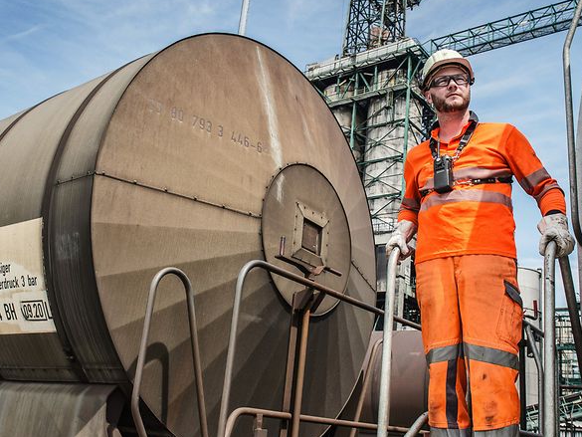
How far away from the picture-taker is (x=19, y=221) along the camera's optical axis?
4.18 m

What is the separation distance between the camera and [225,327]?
4.12 metres

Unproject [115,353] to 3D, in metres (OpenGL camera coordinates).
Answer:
(-0.94, -0.73, -3.59)

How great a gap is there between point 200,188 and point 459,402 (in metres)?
1.98

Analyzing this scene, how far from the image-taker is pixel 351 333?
17.0ft

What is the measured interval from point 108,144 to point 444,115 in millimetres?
1814

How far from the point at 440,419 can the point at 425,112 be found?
3341 centimetres

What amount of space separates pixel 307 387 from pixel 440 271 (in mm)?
1879

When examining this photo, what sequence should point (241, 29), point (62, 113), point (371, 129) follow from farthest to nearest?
point (371, 129), point (241, 29), point (62, 113)

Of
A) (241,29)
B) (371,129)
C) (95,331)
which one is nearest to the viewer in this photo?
(95,331)

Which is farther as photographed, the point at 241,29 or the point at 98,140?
the point at 241,29

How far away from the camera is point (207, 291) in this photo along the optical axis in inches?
159

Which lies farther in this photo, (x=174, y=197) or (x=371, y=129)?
(x=371, y=129)

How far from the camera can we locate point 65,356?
12.8 ft

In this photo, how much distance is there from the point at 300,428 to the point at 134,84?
253 centimetres

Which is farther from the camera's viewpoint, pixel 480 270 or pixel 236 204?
pixel 236 204

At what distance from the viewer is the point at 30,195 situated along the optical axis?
163 inches

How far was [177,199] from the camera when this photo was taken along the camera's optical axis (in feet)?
13.0

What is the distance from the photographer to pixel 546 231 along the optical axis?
2730 millimetres

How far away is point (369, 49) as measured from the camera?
3733 centimetres

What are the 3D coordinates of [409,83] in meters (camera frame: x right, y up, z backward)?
(5.89, 6.73, -33.37)

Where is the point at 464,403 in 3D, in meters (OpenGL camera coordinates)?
(0.79, -0.84, -3.00)

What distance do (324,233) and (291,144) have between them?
0.68 meters
